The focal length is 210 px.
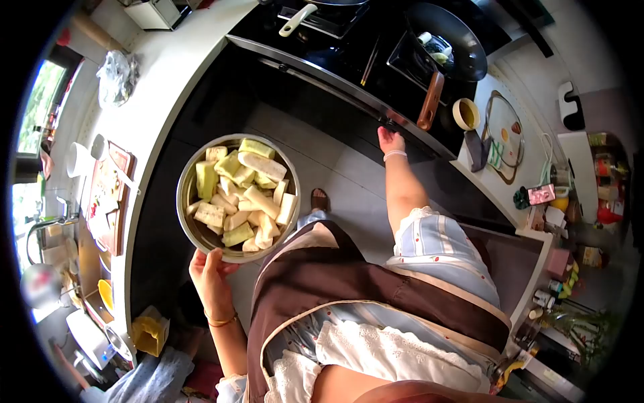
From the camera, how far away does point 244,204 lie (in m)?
0.36

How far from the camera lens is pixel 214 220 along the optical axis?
319mm

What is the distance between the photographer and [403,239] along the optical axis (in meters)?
0.29

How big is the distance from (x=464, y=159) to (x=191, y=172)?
780 mm

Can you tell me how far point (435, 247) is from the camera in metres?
0.23

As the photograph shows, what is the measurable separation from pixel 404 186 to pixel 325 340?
1.038ft

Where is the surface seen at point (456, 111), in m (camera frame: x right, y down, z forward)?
(0.413, -0.289, 0.535)

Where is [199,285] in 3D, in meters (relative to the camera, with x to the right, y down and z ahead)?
(-0.210, 0.138, 0.265)

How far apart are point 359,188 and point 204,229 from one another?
3.488 ft

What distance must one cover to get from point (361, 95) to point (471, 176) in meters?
0.48

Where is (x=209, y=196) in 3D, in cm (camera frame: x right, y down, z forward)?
(-23.0, -0.6, 34.7)

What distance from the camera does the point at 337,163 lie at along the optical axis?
1.28m

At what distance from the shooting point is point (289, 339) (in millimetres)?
223

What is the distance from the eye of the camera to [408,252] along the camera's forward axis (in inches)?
10.59

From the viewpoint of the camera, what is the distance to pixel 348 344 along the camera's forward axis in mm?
186

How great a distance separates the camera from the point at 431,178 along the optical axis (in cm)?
141.7
